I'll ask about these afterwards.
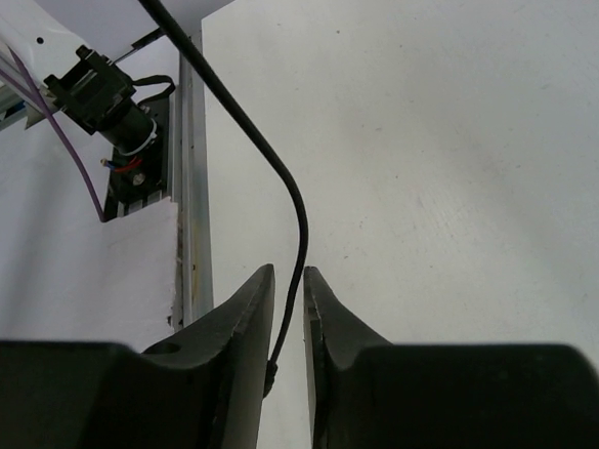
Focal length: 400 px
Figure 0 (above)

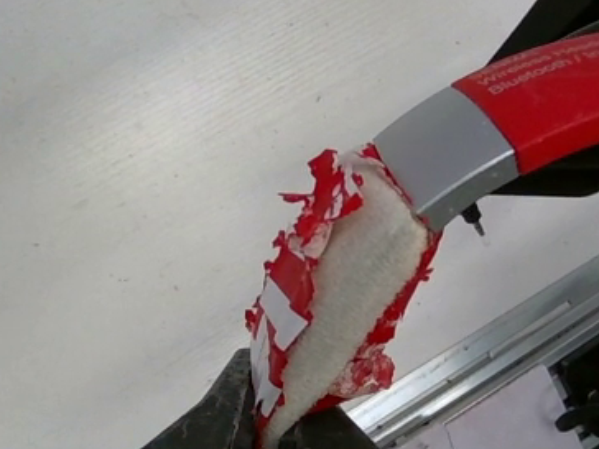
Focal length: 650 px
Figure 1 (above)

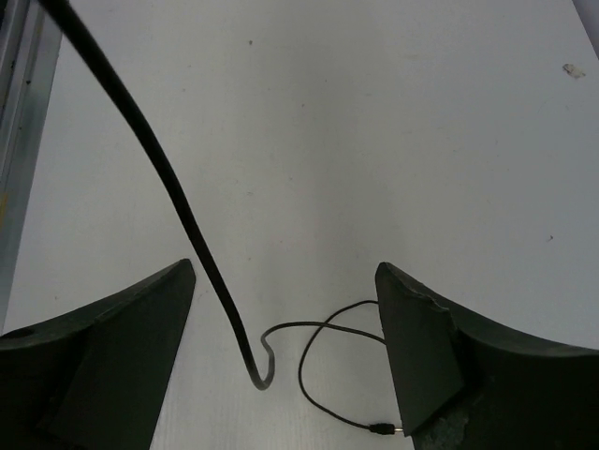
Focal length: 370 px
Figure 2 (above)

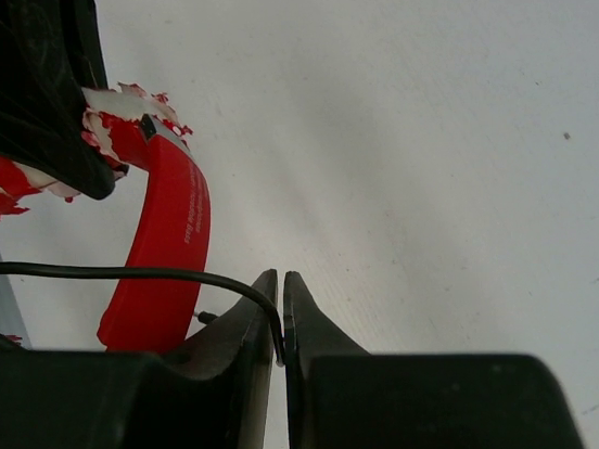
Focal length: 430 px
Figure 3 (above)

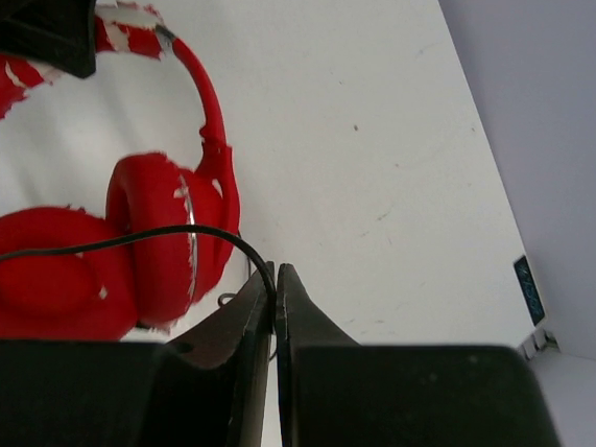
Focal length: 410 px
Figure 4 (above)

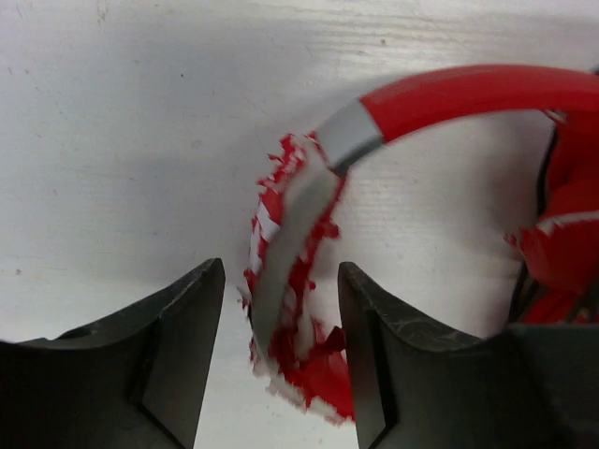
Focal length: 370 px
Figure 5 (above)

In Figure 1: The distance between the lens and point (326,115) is 0.441 m.
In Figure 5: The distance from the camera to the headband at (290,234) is 0.108 m.
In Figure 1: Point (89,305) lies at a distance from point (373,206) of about 0.357 m.
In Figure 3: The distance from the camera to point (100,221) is 0.347 m.
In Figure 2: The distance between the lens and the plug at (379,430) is 0.304 m.
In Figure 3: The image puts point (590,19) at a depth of 0.408 m.
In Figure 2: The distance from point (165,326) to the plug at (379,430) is 0.261 m.
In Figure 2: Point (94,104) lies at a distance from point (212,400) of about 0.316 m.
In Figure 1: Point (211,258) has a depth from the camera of 0.425 m.
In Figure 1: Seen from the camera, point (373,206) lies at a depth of 0.086 m.
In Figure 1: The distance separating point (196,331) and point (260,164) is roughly 0.118 m.
